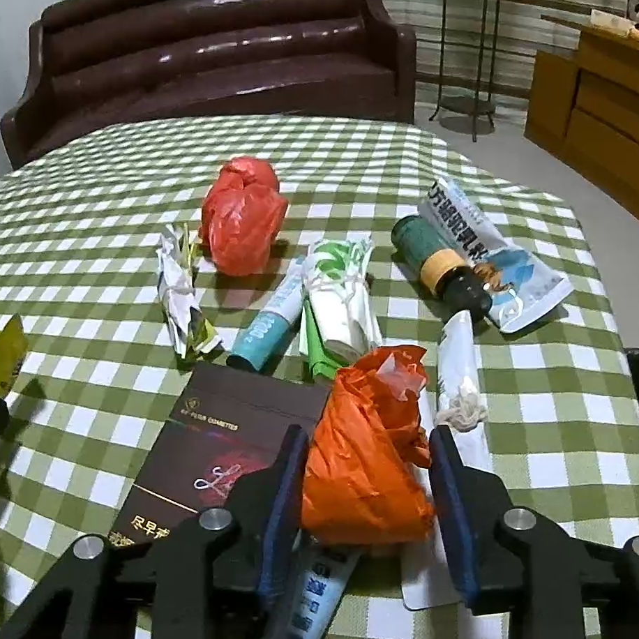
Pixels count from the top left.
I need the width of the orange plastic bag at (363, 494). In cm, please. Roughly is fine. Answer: 3
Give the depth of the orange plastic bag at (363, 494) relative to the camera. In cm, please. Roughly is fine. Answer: 10
